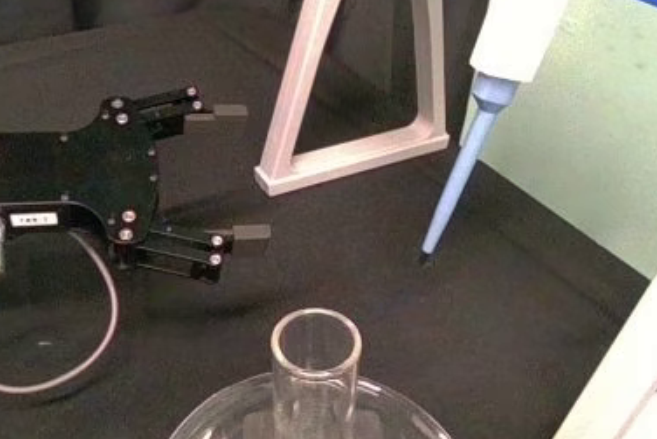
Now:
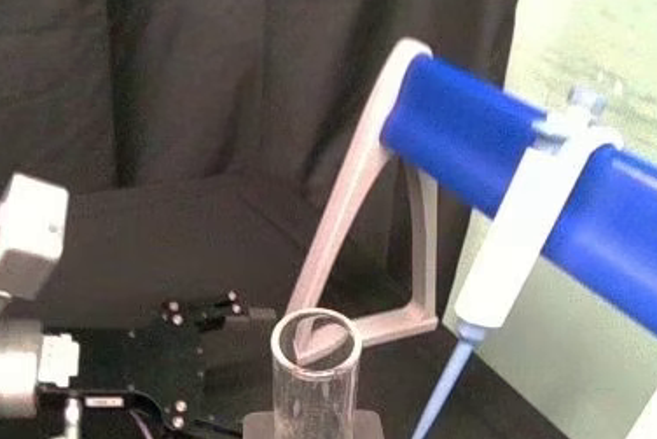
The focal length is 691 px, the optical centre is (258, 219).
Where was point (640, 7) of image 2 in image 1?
out of view
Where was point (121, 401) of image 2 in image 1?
[55, 217]
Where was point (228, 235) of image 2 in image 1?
[203, 68]
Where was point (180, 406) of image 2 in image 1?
[128, 216]
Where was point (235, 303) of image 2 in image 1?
[195, 99]
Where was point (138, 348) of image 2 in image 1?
[73, 153]
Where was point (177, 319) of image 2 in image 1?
[121, 118]
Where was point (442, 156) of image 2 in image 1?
out of view
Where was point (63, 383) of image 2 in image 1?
out of view
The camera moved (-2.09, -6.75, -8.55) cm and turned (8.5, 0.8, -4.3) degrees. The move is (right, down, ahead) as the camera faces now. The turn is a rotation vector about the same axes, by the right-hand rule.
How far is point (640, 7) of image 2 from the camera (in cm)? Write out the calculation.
Same point in image 1: out of view, so can't triangulate
Depth by eye ≈ 72.4 cm
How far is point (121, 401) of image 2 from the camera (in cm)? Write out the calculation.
Same point in image 1: (55, 217)
Lens distortion: small
Corrected for the turn = (55, 217) rotated by (-8.5, -0.8, 4.3) degrees = (39, 304)
Parallax in y = 304 - 401 = -97 px
Pixels from centre = 304 - 219 = 85 px
Depth = (focal length * move down - pixels from centre * move ahead) / parallax = (691 * (-6.75) - 85 * (-8.55)) / (-97) = (-4664.25 - (-726.75)) / (-97) = -3937.5 / (-97) = 40.6 cm
